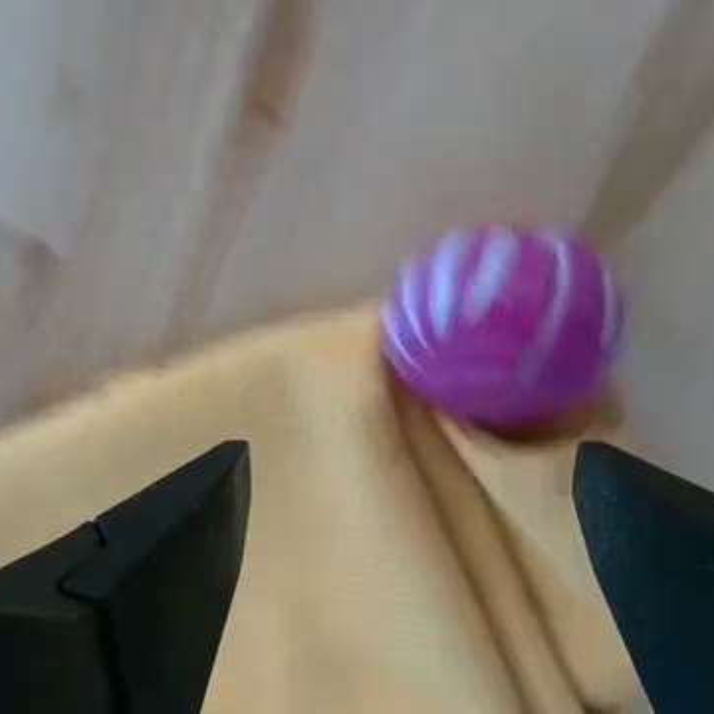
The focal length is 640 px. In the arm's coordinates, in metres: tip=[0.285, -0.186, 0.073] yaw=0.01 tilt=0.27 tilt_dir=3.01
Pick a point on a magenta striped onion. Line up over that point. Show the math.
Magenta striped onion: pixel (500, 326)
Going straight down, the gripper lands at: (462, 387)
Error right in the image ≈ 0.008 m
Error up in the image ≈ 0.016 m
Image right, in the arm's axes = (cos(yaw), sin(yaw)) = (cos(0.01), sin(0.01)) = (1.000, 0.010)
Image up, in the arm's axes = (-sin(yaw), cos(yaw)) = (-0.010, 1.000)
Move = error right × image right + error up × image up = 0.008 × (1.000, 0.010) + 0.016 × (-0.010, 1.000) = (0.008, 0.016) m
New position = tip + move = (0.285, -0.186) + (0.008, 0.016) = (0.293, -0.170) m
Length of the move = √(0.008² + 0.016²) = 0.018 m
Already lined up (within 0.02 m)? 0.018 < 0.02, so yes
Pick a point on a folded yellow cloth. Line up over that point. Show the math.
Folded yellow cloth: pixel (322, 536)
Going straight down, the gripper lands at: (462, 387)
Error right in the image ≈ -0.041 m
Error up in the image ≈ -0.054 m
Image right, in the arm's axes = (cos(yaw), sin(yaw)) = (cos(0.01), sin(0.01)) = (1.000, 0.010)
Image up, in the arm's axes = (-sin(yaw), cos(yaw)) = (-0.010, 1.000)
Move = error right × image right + error up × image up = -0.041 × (1.000, 0.010) + (-0.054) × (-0.010, 1.000) = (-0.040, -0.054) m
New position = tip + move = (0.285, -0.186) + (-0.040, -0.054) = (0.245, -0.240) m
Length of the move = √((-0.040)² + (-0.054)²) = 0.067 m
Already lined up (within 0.02 m)? 0.067 ≥ 0.02, so no
